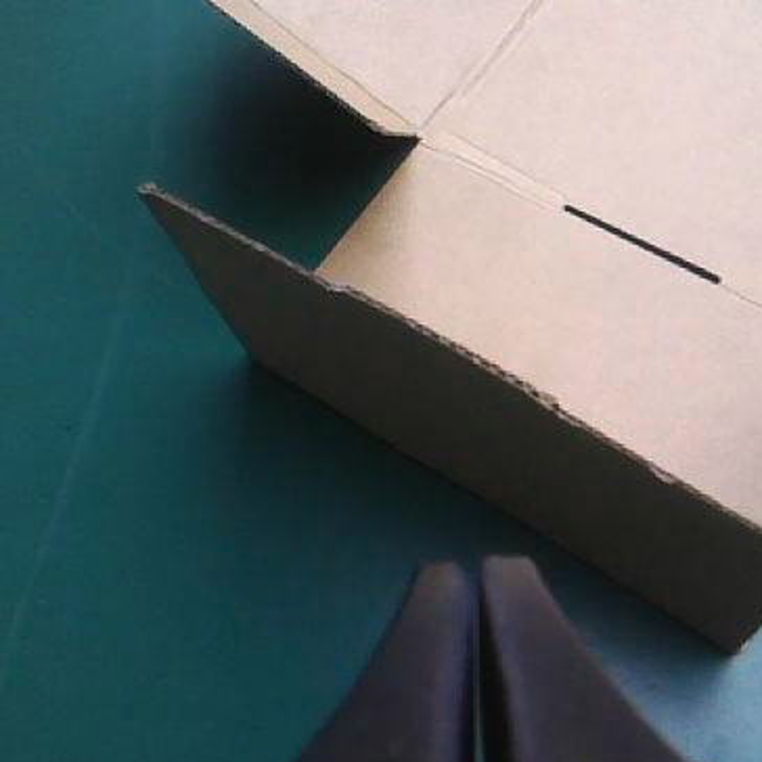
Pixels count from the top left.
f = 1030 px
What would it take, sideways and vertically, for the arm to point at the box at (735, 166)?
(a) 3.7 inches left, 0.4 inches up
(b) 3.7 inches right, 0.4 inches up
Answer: (b)
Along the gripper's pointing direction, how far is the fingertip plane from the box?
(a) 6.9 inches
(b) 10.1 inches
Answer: (b)
